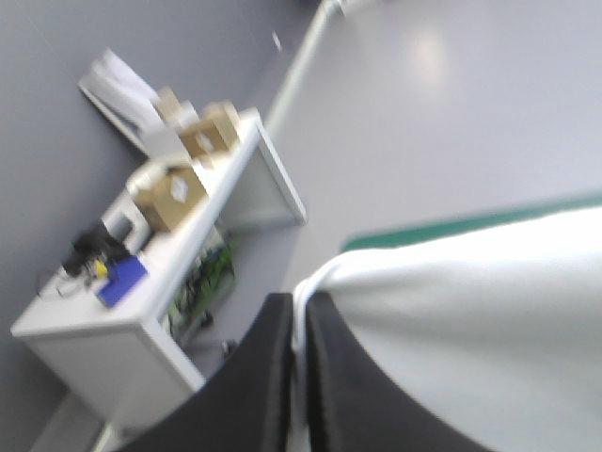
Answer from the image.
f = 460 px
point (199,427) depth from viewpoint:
6.4 centimeters.
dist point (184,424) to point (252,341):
2.7 centimeters.
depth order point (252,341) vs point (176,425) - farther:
Point (252,341).
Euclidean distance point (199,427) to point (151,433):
0.6 centimeters.
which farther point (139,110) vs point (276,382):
Point (139,110).
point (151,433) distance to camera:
6.2 centimeters.
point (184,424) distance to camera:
6.4 centimeters.
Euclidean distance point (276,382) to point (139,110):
178.1 centimeters.
